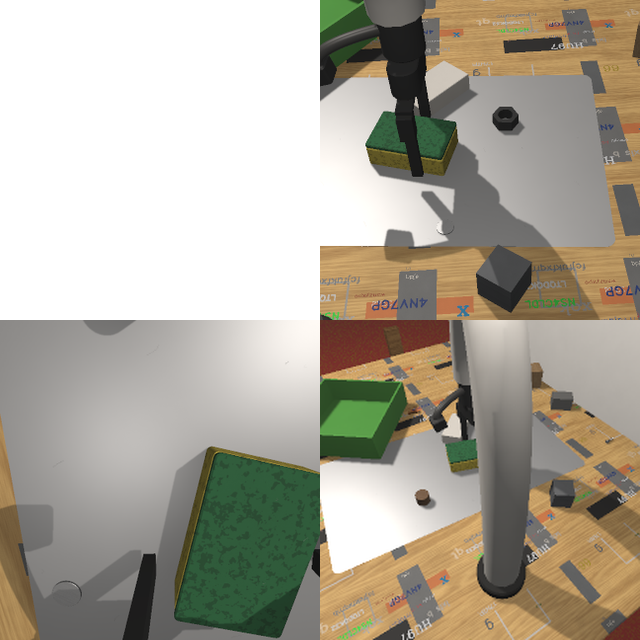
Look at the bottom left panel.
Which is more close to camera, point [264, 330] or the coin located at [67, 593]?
Point [264, 330].
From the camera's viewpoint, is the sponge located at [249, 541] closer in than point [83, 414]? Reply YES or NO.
YES.
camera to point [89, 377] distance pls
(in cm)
Approximately 15.5cm.
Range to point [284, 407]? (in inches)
Estimated at 6.0in.
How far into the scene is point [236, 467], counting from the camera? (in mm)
Estimated at 125mm.
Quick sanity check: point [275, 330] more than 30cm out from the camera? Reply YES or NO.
NO.
